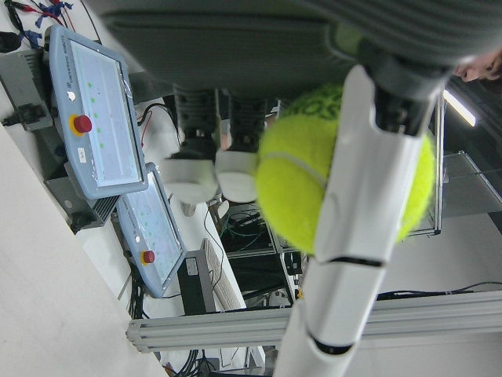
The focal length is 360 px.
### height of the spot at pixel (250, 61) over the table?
0.411 meters

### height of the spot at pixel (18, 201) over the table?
0.000 meters

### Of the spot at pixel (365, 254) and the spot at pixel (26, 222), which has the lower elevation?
the spot at pixel (26, 222)

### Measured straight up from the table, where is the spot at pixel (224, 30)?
0.409 meters

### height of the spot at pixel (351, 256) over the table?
0.428 meters

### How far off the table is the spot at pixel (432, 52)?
0.447 meters

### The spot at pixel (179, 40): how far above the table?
0.398 meters

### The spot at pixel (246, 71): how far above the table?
0.410 meters

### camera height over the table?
0.430 meters

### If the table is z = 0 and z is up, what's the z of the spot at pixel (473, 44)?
0.454 meters

